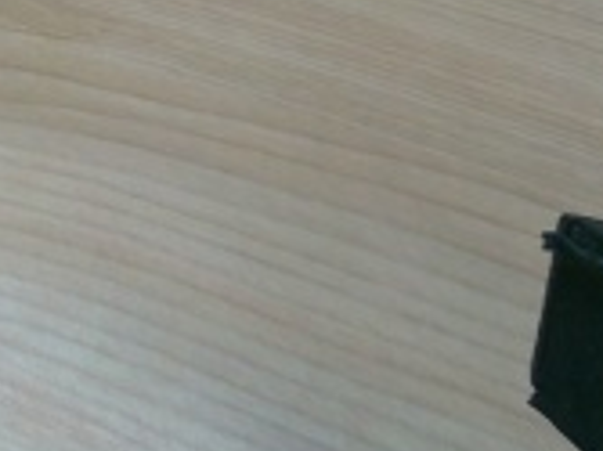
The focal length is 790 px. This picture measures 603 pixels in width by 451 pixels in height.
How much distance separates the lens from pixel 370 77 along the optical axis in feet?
0.648

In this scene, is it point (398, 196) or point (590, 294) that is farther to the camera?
point (398, 196)

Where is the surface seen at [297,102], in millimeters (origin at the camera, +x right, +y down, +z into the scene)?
(-2, -30, 192)

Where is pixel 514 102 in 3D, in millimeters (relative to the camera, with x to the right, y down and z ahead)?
(48, -29, 195)

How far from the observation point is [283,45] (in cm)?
20.2

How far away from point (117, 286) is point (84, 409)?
0.027 metres

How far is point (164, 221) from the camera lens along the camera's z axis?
17.1 cm

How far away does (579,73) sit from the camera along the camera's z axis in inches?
7.92

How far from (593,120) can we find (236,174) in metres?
0.082

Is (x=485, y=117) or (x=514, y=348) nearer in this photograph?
(x=514, y=348)

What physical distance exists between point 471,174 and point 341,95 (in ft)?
0.117

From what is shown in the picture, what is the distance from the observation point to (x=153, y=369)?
0.498ft

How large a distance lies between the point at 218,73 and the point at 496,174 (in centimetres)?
6.9

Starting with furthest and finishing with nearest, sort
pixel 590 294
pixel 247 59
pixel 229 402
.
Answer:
1. pixel 247 59
2. pixel 229 402
3. pixel 590 294

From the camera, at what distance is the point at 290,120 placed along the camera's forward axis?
18.9 cm

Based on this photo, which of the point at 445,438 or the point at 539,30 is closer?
the point at 445,438

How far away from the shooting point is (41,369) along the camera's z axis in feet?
0.491

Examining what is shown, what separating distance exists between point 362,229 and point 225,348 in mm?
40

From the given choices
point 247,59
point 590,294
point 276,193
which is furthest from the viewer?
point 247,59

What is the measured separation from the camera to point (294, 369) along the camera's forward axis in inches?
6.08

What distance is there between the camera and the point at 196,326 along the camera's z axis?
15.8 cm

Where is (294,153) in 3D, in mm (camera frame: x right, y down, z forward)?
(-2, -17, 183)

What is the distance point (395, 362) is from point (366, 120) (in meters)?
0.061
